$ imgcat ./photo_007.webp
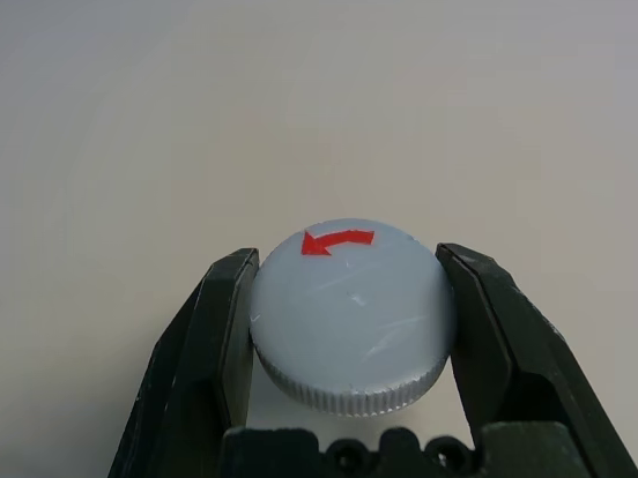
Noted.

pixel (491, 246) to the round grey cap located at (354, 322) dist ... 4.1 in.
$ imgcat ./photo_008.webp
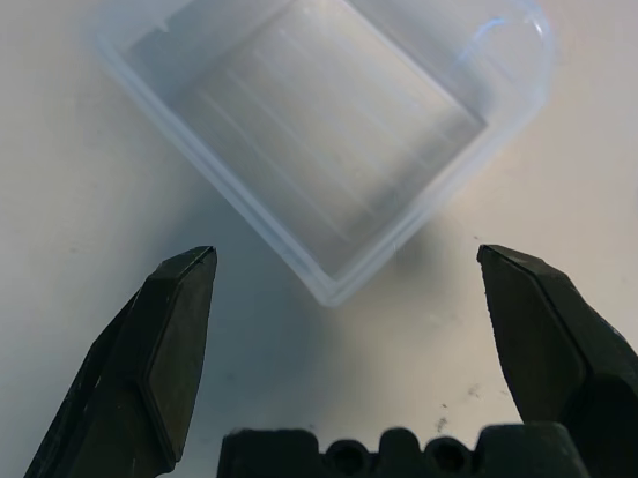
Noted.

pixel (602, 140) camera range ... 6.6 in.
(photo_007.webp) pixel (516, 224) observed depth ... 7.4 in.
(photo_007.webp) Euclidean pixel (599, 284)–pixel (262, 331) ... 5.2 in.
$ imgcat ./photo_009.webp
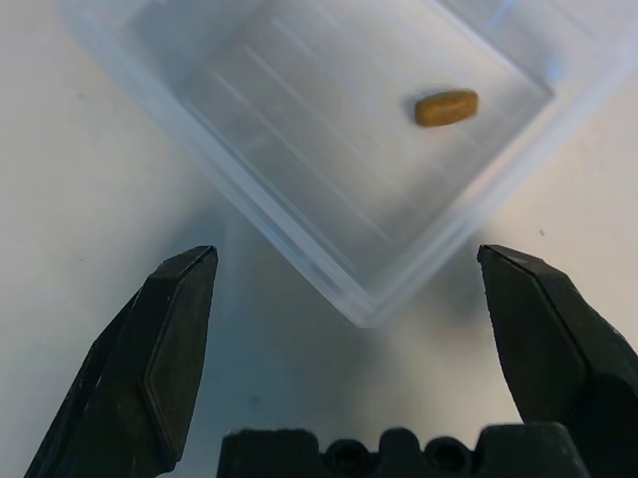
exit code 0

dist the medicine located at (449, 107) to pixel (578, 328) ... 3.2 in.
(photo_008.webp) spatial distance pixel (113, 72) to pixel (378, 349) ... 5.6 in.
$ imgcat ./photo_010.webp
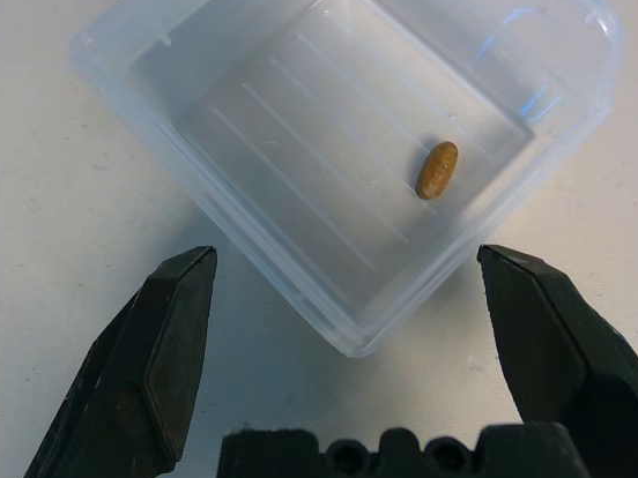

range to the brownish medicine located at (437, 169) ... 5.7 in.
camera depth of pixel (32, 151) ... 6.2 in.
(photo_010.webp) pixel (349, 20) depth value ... 6.5 in.
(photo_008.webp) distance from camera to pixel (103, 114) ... 6.6 in.
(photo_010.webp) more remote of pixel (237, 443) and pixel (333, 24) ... Pixel (333, 24).
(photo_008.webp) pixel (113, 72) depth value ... 6.8 in.
